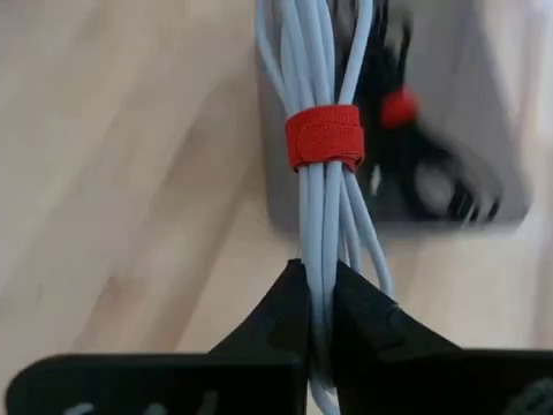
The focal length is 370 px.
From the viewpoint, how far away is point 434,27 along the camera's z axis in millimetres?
349

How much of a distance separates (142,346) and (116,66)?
0.572ft

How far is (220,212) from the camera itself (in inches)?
9.32

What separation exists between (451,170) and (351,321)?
0.629ft

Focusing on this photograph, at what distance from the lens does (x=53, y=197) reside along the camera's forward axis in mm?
210

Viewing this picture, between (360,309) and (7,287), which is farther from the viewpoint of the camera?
(7,287)

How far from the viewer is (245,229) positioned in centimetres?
23.8

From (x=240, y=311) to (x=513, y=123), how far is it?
12.02 inches

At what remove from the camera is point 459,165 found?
0.769 ft

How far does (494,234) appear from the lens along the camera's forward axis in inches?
11.77

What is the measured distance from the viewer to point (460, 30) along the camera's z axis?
360 millimetres

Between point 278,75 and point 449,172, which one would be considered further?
point 449,172

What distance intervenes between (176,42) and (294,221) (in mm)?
150

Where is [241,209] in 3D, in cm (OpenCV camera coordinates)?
(-2.2, 0.1, 24.1)

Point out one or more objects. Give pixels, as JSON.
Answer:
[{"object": "red band", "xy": [325, 135]}]

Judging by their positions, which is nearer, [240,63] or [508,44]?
[240,63]

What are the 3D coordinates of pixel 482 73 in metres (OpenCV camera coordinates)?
(0.195, -0.127, 0.351)

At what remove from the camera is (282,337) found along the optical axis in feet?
0.203
